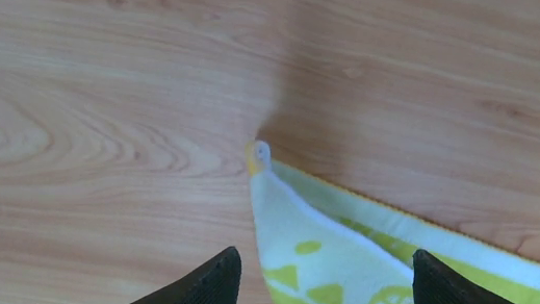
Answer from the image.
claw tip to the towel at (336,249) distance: 7.6cm
